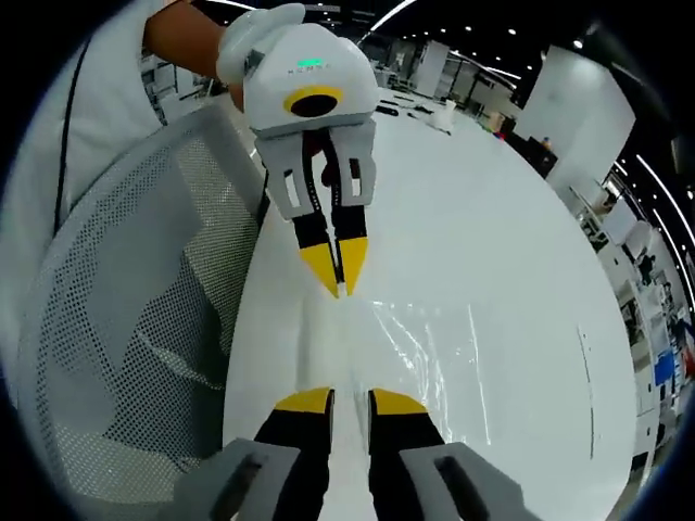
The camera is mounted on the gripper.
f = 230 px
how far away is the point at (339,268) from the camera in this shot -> 17.7 centimetres
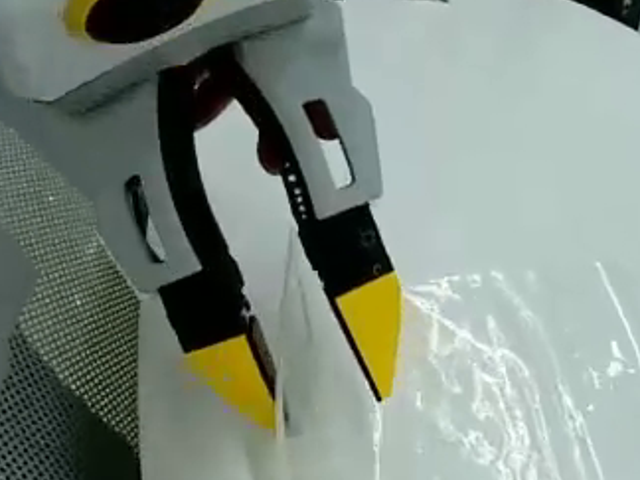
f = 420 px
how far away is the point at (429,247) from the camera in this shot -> 22.3 centimetres
